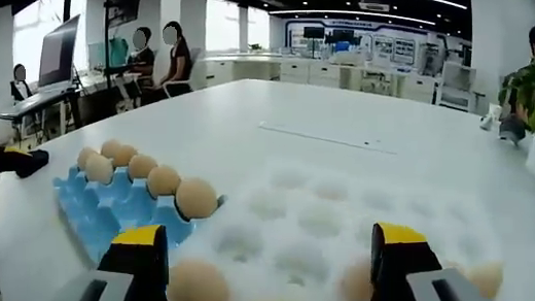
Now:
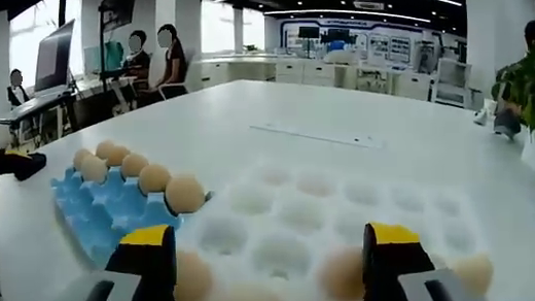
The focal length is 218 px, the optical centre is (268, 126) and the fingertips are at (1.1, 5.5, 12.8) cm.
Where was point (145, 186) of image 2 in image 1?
[154, 188]
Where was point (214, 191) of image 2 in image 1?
[227, 195]
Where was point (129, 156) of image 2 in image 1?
[136, 156]
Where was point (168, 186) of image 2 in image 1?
[178, 189]
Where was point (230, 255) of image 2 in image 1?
[246, 261]
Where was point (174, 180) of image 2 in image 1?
[184, 183]
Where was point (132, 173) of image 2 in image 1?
[139, 175]
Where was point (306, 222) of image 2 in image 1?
[321, 227]
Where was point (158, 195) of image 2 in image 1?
[168, 198]
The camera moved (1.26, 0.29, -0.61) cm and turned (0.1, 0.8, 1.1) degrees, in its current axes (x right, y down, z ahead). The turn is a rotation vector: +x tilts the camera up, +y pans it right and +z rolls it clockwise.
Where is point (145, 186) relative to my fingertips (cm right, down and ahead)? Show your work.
Same point in image 1: (154, 188)
Lens distortion: too large to triangulate
Estimated depth: about 20.2 cm
Right of the camera: about -13.3 cm
Down from the camera: about 6.5 cm
From the fingertips = (right, down, depth) - fingertips = (-13.3, 6.5, 20.2) - (1.1, 5.5, 12.8) = (-14.4, 1.0, 7.4) cm
Between the fingers? no
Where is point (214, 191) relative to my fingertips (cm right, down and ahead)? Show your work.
Same point in image 1: (227, 195)
Lens distortion: too large to triangulate
Estimated depth: about 21.7 cm
Right of the camera: about -5.7 cm
Down from the camera: about 6.9 cm
From the fingertips = (right, down, depth) - fingertips = (-5.7, 6.9, 21.7) - (1.1, 5.5, 12.8) = (-6.8, 1.4, 8.9) cm
Between the fingers? no
